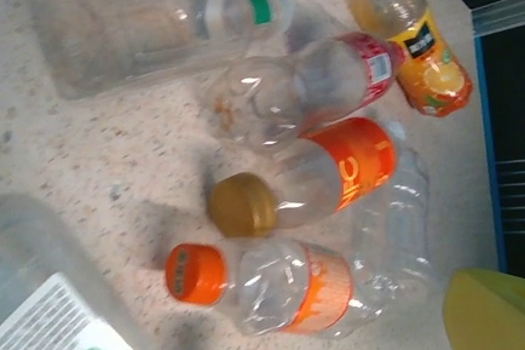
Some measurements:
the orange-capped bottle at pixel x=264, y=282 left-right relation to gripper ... right
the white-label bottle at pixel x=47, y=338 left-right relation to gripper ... left
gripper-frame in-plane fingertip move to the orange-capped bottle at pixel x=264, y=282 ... right by 0.029 metres, down by 0.119 metres
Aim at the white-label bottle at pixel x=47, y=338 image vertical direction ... down
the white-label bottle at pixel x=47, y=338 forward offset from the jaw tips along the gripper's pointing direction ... 0.043 metres
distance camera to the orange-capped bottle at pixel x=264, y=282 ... 0.250 metres
